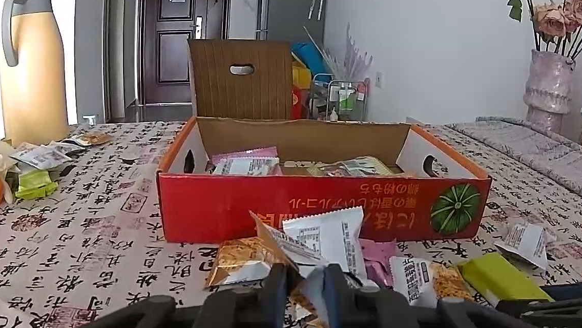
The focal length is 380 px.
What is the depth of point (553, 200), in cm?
51.6
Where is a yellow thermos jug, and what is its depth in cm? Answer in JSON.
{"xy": [32, 65], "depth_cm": 53.3}
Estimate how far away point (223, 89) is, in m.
1.297
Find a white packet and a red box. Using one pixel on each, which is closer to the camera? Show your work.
White packet: at (231, 165), depth: about 38.1 cm
Red box: at (203, 206), depth: about 33.4 cm
Depths: 33.4 < 38.1
Closer to the camera: red box
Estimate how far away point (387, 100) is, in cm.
207.4
